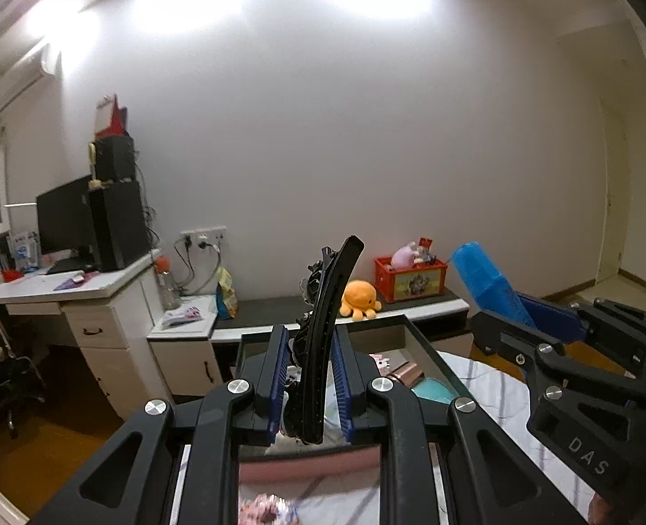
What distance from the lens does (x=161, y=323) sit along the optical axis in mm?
1053

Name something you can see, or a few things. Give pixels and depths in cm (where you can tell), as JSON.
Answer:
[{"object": "copper-coloured tube", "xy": [407, 374], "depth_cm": 32.1}, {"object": "pink donut-like ring", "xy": [267, 519]}, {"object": "cloth", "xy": [491, 388], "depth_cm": 31.6}, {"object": "box", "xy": [420, 338], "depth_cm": 39.4}, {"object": "black hair clip", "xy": [328, 325], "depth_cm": 11.3}]

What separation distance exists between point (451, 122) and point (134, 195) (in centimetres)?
165.9

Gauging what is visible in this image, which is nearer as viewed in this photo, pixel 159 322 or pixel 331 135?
pixel 159 322

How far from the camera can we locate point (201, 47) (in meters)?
0.96

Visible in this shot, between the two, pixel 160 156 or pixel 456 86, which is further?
pixel 456 86

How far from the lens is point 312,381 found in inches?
3.95

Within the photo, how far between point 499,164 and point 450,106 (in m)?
0.48

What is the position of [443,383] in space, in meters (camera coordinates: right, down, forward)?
(0.157, 0.156, 0.306)

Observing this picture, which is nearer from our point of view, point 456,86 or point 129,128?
point 129,128

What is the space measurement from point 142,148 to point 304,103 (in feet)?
2.73

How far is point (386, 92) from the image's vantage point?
1.17m

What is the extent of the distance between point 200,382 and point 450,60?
2146 mm

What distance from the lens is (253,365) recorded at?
0.300ft

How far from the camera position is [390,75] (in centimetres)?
114.2

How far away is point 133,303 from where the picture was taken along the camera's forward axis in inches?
35.42

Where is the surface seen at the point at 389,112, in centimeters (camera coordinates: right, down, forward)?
(34.1, -74.9, 120.2)

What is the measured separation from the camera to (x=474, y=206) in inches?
55.85
